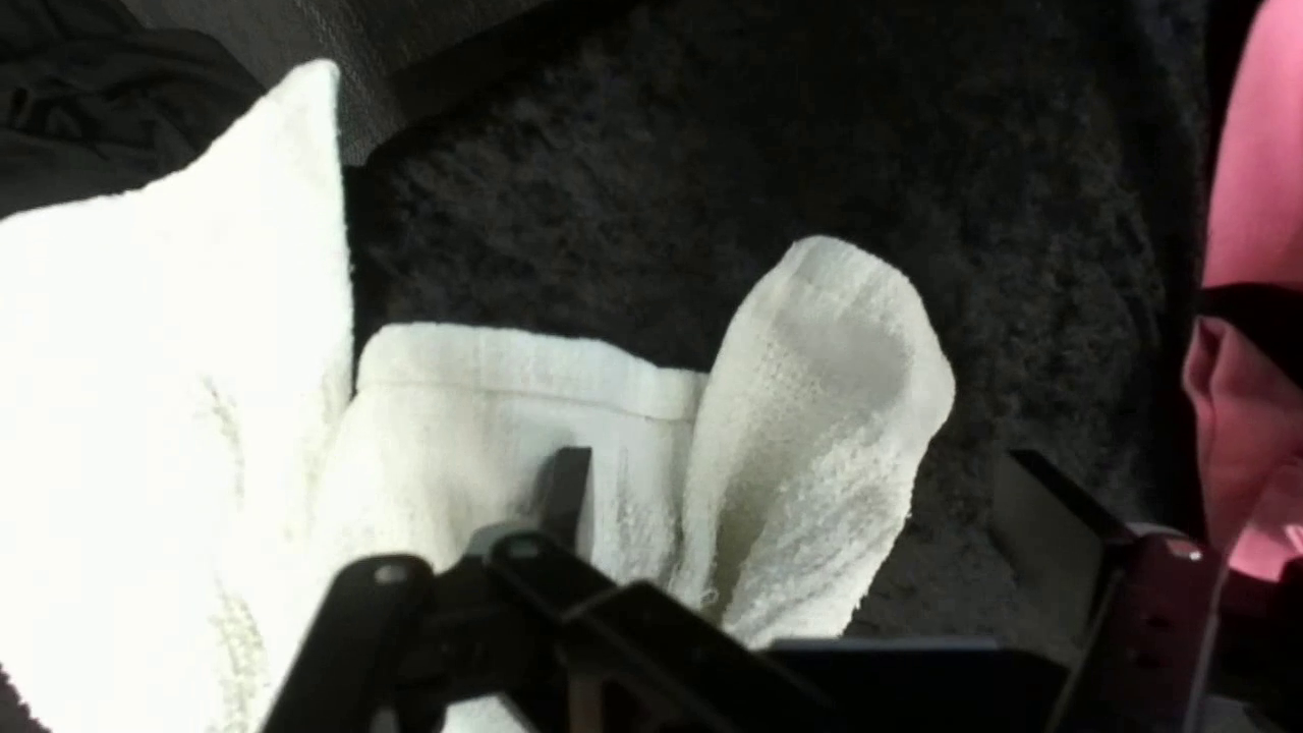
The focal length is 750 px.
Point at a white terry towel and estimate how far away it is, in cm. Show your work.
Position in the image: (757, 456)
Edges: (359, 368), (918, 463)
Size in the image = sqrt((918 - 359)^2 + (463 - 368)^2) = 567 px
Physical size: about 13.2 cm
Depth = focal length * physical size / size in the image = 750 * 13.2 / 567 = 17.5 cm
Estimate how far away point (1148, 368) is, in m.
0.215
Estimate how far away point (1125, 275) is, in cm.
20.8
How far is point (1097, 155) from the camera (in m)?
0.199
